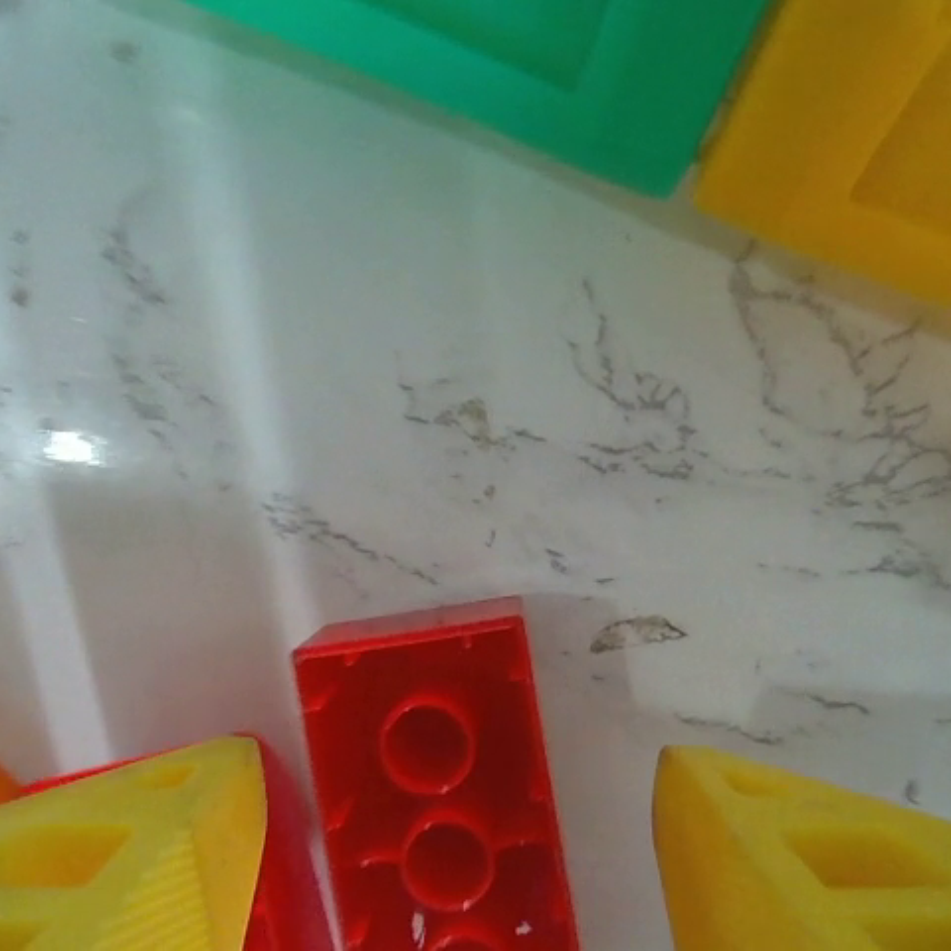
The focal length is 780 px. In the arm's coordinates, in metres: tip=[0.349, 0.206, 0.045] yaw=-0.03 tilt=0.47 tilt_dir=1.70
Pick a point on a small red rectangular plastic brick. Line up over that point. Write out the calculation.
Small red rectangular plastic brick: at (419, 702)
Going straight down, the gripper lands at: (468, 748)
Error right in the image ~ -0.007 m
Error up in the image ~ 0.007 m
Image right, in the arm's axes = (cos(yaw), sin(yaw)) = (cos(-0.03), sin(-0.03)) = (1.000, -0.030)
Image up, in the arm's axes = (-sin(yaw), cos(yaw)) = (0.030, 1.000)
Move = error right * image right + error up * image up = -0.007 * (1.000, -0.030) + 0.007 * (0.030, 1.000) = (-0.007, 0.007) m
New position = tip + move = (0.349, 0.206) + (-0.007, 0.007) = (0.342, 0.213) m
Length of the move = sqrt((-0.007)**2 + 0.007**2) = 0.010 m
Lined up before moving (within 0.02 m)? 0.010 < 0.02, so yes
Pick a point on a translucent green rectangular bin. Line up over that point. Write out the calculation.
Translucent green rectangular bin: at (607, 84)
Going straight down, the gripper lands at: (468, 748)
Error right in the image ~ 0.017 m
Error up in the image ~ 0.081 m
Image right, in the arm's axes = (cos(yaw), sin(yaw)) = (cos(-0.03), sin(-0.03)) = (1.000, -0.030)
Image up, in the arm's axes = (-sin(yaw), cos(yaw)) = (0.030, 1.000)
Move = error right * image right + error up * image up = 0.017 * (1.000, -0.030) + 0.081 * (0.030, 1.000) = (0.019, 0.080) m
New position = tip + move = (0.349, 0.206) + (0.019, 0.080) = (0.368, 0.286) m
Length of the move = sqrt(0.019**2 + 0.080**2) = 0.082 m
Lined up before moving (within 0.02 m)? 0.082 >= 0.02, so no
